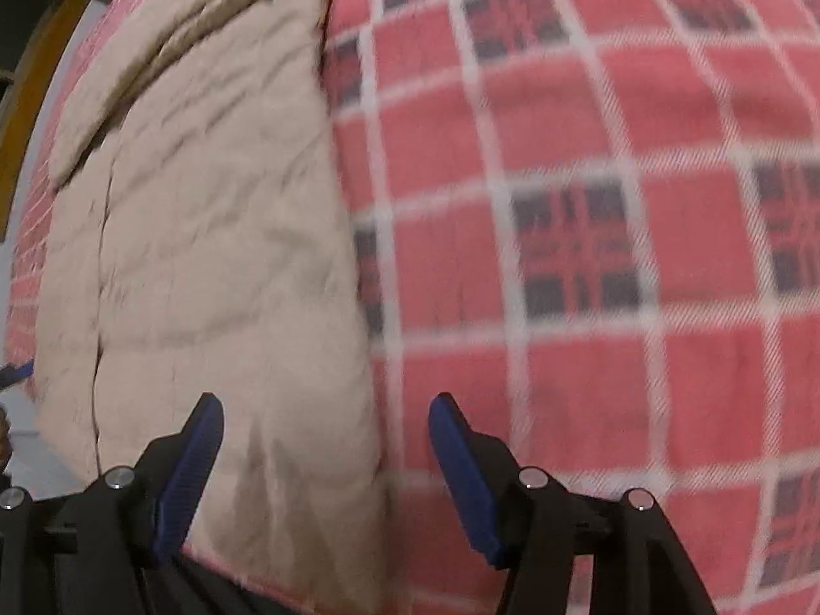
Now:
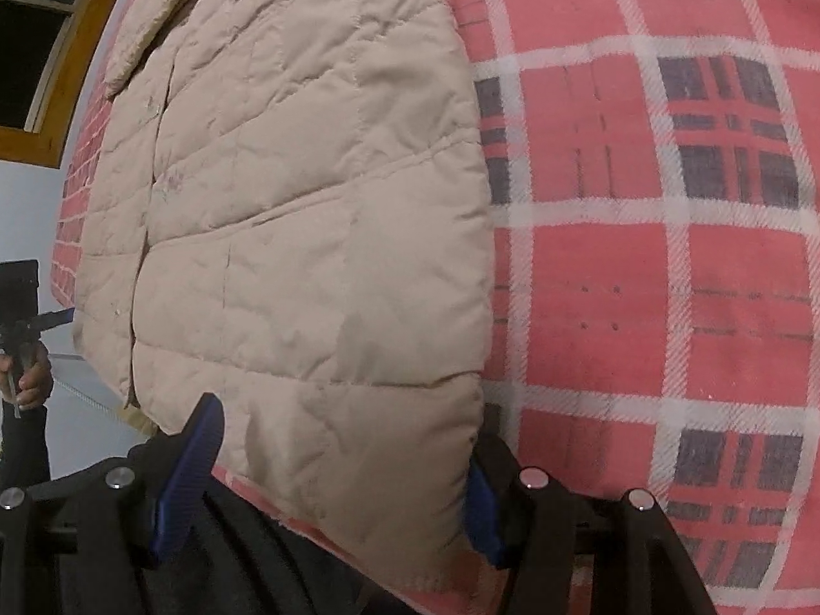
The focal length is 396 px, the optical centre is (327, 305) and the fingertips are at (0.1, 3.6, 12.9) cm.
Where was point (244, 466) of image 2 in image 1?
[206, 541]
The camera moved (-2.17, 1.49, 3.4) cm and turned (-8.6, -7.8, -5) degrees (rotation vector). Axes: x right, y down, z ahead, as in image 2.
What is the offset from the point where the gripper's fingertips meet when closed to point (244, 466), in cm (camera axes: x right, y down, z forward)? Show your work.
Match in image 1: (206, 541)
Lens distortion: too large to triangulate
Estimated depth ≈ 16.8 cm
Right of the camera ≈ -3.8 cm
Down from the camera ≈ 7.4 cm
Offset = (right, down, depth) − fingertips = (-3.8, 7.4, 16.8) − (0.1, 3.6, 12.9) = (-3.9, 3.8, 3.9) cm
Would the fingertips close on that exact spot? no
